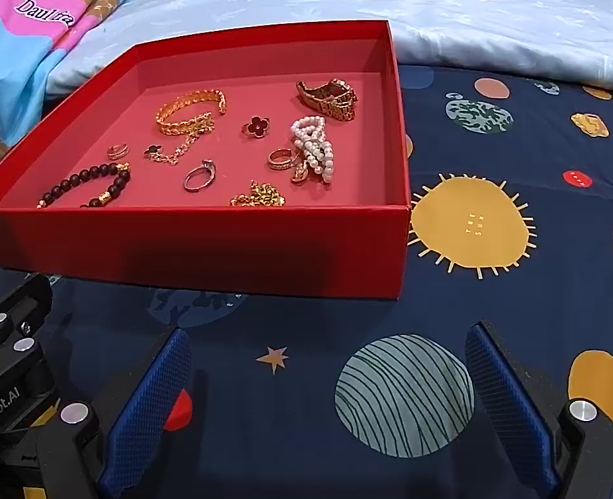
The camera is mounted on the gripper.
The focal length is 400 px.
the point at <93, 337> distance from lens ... 16.2 centimeters.
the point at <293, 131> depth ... 24.1 centimeters.
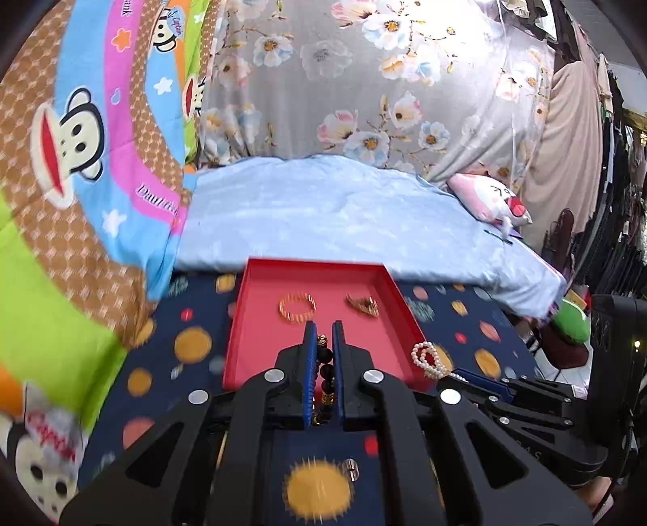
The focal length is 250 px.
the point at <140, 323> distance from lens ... 29.1 centimeters.
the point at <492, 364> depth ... 31.4 centimeters.
